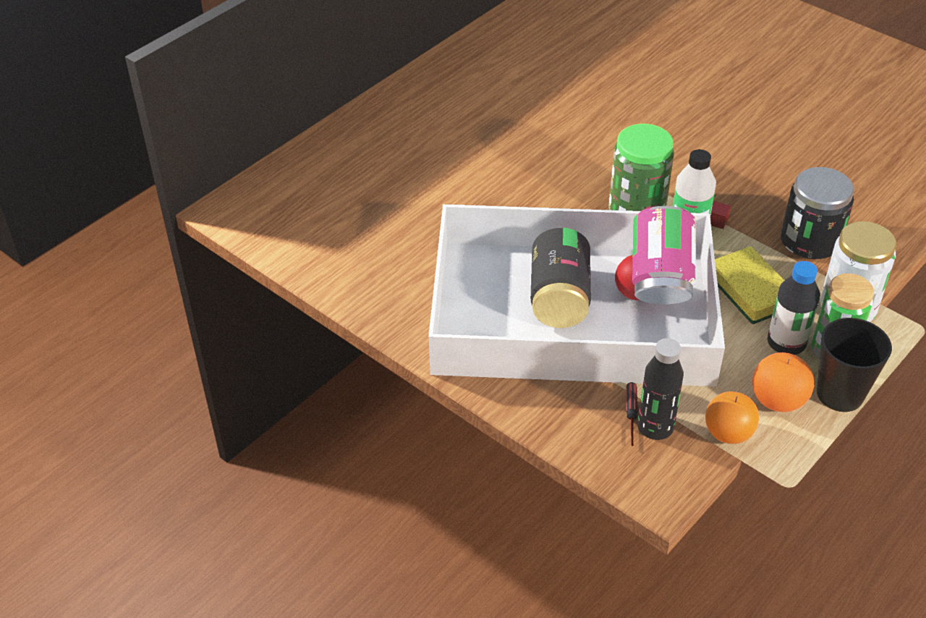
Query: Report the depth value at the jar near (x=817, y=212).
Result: About 5.8 ft.
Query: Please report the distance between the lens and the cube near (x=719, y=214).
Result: About 6.1 ft.
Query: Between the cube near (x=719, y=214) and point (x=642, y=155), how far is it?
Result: About 0.5 ft.
